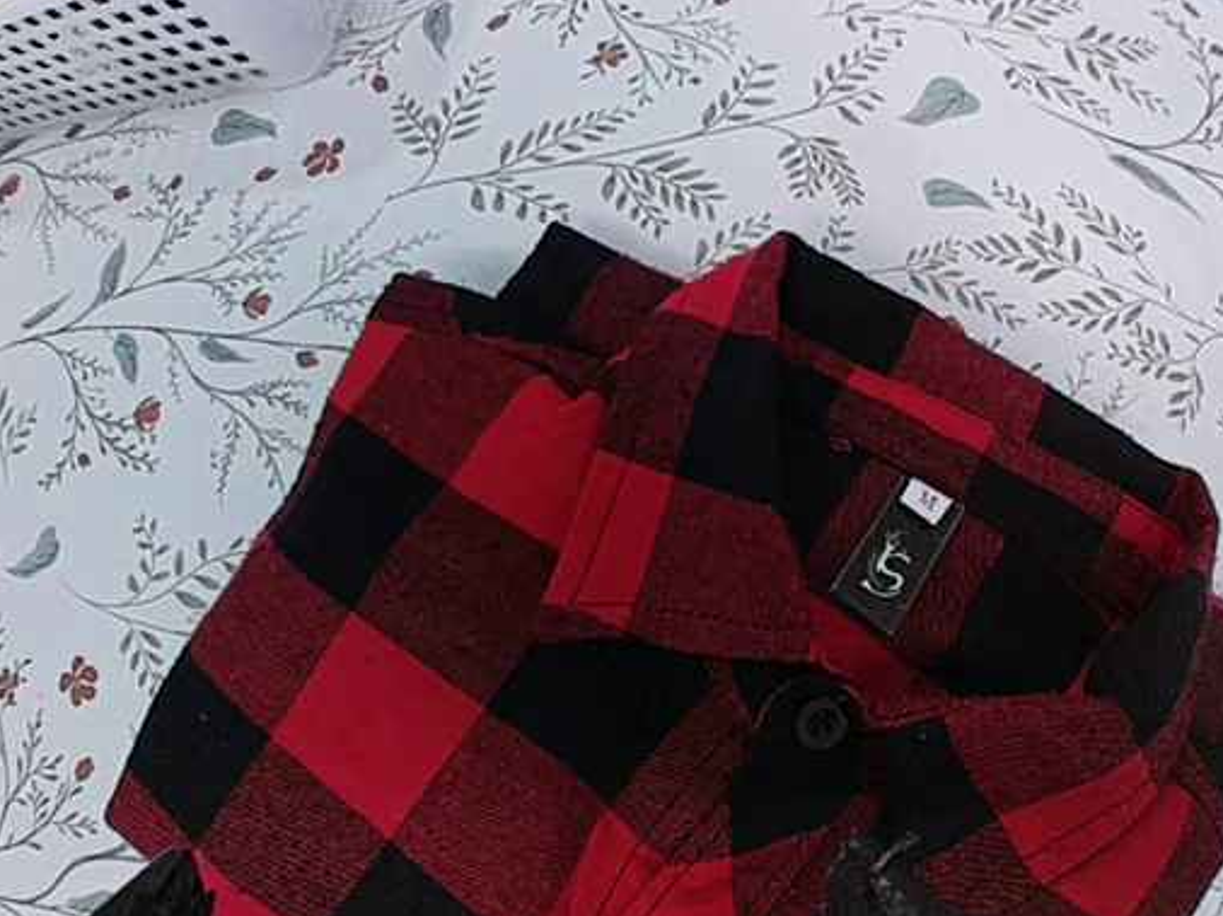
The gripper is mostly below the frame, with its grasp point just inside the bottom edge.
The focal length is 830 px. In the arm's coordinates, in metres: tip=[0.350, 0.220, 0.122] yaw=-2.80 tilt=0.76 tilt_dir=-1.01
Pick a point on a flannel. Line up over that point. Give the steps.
Flannel: at (518, 748)
Spot straight below the gripper: (588, 819)
Error right in the image ≈ -0.014 m
Error up in the image ≈ 0.017 m
Image right, in the arm's axes = (cos(yaw), sin(yaw)) = (cos(-2.80), sin(-2.80)) = (-0.942, -0.335)
Image up, in the arm's axes = (-sin(yaw), cos(yaw)) = (0.335, -0.942)
Move = error right × image right + error up × image up = -0.014 × (-0.942, -0.335) + 0.017 × (0.335, -0.942) = (0.019, -0.011) m
New position = tip + move = (0.350, 0.220) + (0.019, -0.011) = (0.369, 0.209) m
Length of the move = √(0.019² + (-0.011)²) = 0.022 m
Lined up before moving (within 0.02 m)? 0.022 ≥ 0.02, so no
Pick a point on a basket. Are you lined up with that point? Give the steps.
Basket: at (228, 6)
Spot straight below the gripper: (588, 819)
Error right in the image ≈ -0.095 m
Error up in the image ≈ 0.231 m
Image right, in the arm's axes = (cos(yaw), sin(yaw)) = (cos(-2.80), sin(-2.80)) = (-0.942, -0.335)
Image up, in the arm's axes = (-sin(yaw), cos(yaw)) = (0.335, -0.942)
Move = error right × image right + error up × image up = -0.095 × (-0.942, -0.335) + 0.231 × (0.335, -0.942) = (0.167, -0.186) m
New position = tip + move = (0.350, 0.220) + (0.167, -0.186) = (0.517, 0.034) m
Length of the move = √(0.167² + (-0.186)²) = 0.250 m
Lined up (within 0.02 m)? 0.250 ≥ 0.02, so no
